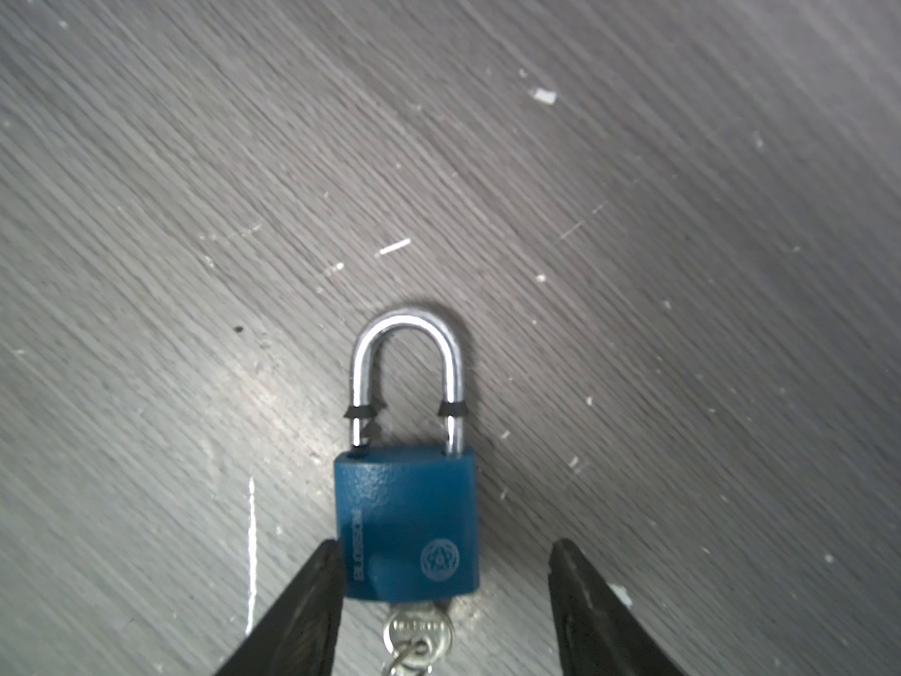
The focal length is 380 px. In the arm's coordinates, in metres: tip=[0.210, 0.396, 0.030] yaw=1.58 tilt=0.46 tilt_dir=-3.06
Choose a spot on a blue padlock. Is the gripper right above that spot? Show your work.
Blue padlock: at (404, 489)
Going straight down, the gripper lands at: (445, 553)
Offset right in the picture: about -0.010 m
Offset up in the picture: about 0.016 m
Picture right, in the arm's axes = (cos(yaw), sin(yaw)) = (cos(1.58), sin(1.58)) = (-0.009, 1.000)
Picture up, in the arm's axes = (-sin(yaw), cos(yaw)) = (-1.000, -0.009)
Move = offset right * picture right + offset up * picture up = -0.010 * (-0.009, 1.000) + 0.016 * (-1.000, -0.009) = (-0.016, -0.010) m
New position = tip + move = (0.210, 0.396) + (-0.016, -0.010) = (0.194, 0.386) m
Distance to move = sqrt((-0.016)^2 + (-0.010)^2) = 0.019 m
Lined up (within 0.02 m)? 0.019 < 0.02, so yes
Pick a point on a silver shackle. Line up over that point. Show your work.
Silver shackle: at (404, 318)
Going straight down, the gripper lands at: (445, 553)
Offset right in the picture: about -0.011 m
Offset up in the picture: about 0.057 m
Picture right, in the arm's axes = (cos(yaw), sin(yaw)) = (cos(1.58), sin(1.58)) = (-0.009, 1.000)
Picture up, in the arm's axes = (-sin(yaw), cos(yaw)) = (-1.000, -0.009)
Move = offset right * picture right + offset up * picture up = -0.011 * (-0.009, 1.000) + 0.057 * (-1.000, -0.009) = (-0.057, -0.012) m
New position = tip + move = (0.210, 0.396) + (-0.057, -0.012) = (0.153, 0.384) m
Distance to move = sqrt((-0.057)^2 + (-0.012)^2) = 0.058 m
Lined up to begin with (within 0.02 m)? 0.058 >= 0.02, so no
